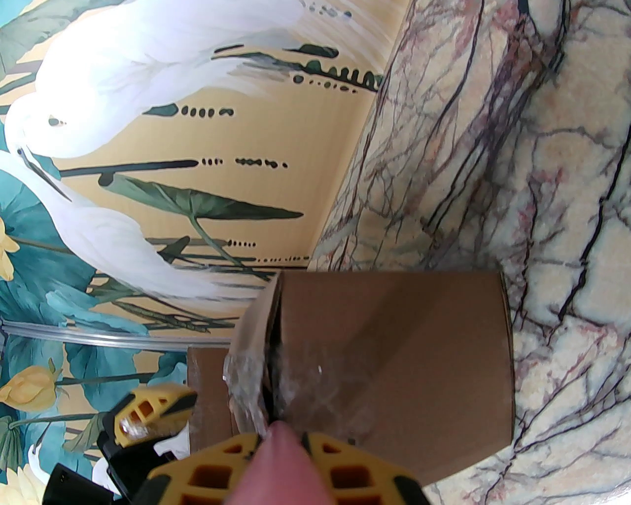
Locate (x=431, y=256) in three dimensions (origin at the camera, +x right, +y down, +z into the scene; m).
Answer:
(0.138, 0.001, 0.289)

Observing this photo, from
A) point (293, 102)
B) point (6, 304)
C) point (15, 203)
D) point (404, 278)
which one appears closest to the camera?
point (404, 278)

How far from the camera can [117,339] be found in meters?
0.873

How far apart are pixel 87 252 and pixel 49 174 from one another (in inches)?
8.17

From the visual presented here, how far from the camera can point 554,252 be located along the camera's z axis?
0.153 metres

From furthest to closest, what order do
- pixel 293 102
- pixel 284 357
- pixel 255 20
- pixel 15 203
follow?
pixel 15 203 → pixel 293 102 → pixel 255 20 → pixel 284 357

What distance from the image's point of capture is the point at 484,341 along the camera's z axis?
0.178 meters

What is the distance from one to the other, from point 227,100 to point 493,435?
468 mm

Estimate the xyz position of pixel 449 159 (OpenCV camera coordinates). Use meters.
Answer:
(0.148, -0.086, 0.259)

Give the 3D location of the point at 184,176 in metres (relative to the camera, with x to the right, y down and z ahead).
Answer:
(-0.158, -0.125, 0.500)

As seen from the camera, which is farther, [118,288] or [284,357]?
[118,288]

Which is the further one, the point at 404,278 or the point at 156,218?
the point at 156,218

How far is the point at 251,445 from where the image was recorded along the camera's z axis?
0.080m

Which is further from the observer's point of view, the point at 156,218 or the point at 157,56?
the point at 156,218

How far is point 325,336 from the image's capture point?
0.158m

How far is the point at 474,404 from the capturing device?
16.4 cm

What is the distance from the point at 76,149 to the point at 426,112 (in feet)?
1.607

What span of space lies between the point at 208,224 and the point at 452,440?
1.710 ft

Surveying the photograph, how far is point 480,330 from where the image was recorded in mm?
180

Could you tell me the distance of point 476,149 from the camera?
0.223 meters

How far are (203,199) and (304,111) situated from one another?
0.224 metres

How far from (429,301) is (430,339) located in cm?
2.2

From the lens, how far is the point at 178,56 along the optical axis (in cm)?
34.6
